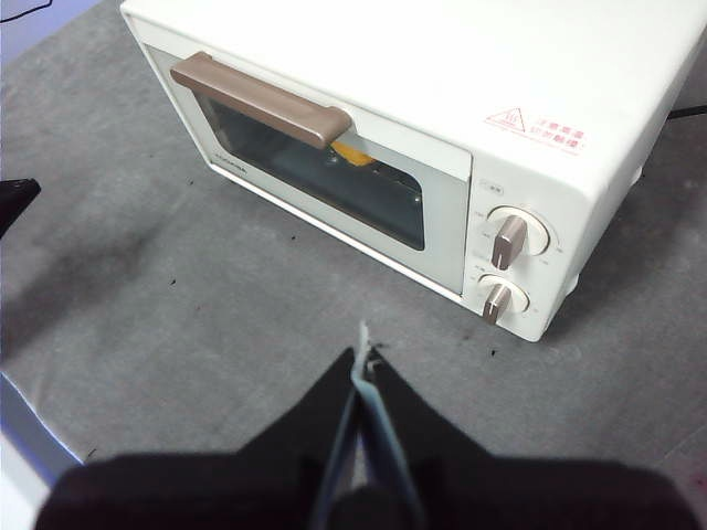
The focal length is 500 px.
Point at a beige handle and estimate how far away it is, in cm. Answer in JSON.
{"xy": [315, 124], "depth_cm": 28.7}
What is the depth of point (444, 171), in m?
0.280
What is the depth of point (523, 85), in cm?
26.8
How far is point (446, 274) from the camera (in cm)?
37.7
